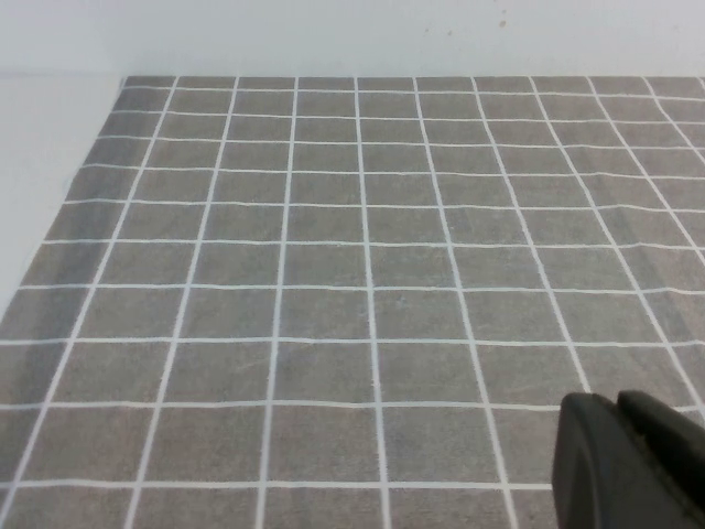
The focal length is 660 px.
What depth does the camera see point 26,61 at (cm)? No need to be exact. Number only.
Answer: 57
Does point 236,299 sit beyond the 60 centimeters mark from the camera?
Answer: No.
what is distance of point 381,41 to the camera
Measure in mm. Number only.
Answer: 576
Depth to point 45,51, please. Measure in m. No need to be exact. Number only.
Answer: 0.57
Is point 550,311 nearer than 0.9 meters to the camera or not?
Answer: Yes.
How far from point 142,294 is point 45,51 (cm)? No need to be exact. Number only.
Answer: 31
